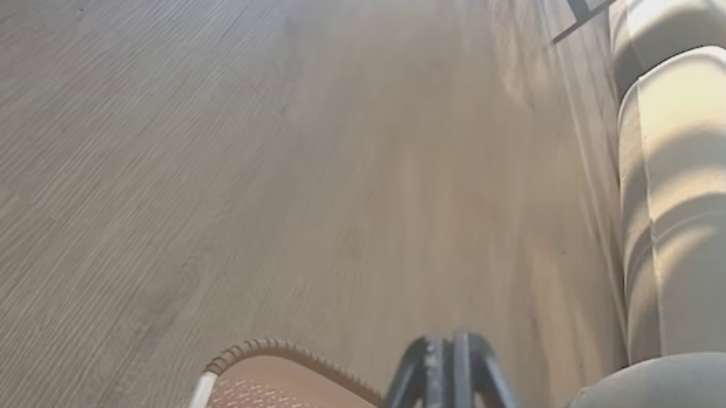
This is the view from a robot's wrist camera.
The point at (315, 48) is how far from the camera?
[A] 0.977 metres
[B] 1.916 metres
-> [A] 0.977 metres
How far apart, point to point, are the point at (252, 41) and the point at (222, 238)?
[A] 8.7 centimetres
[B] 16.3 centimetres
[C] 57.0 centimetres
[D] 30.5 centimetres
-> [D] 30.5 centimetres
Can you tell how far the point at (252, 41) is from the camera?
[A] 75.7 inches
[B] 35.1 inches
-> [B] 35.1 inches
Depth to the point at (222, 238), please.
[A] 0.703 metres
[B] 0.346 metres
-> [A] 0.703 metres
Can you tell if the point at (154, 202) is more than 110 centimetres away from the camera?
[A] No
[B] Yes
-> [A] No
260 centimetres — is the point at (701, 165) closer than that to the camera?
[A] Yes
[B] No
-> [A] Yes
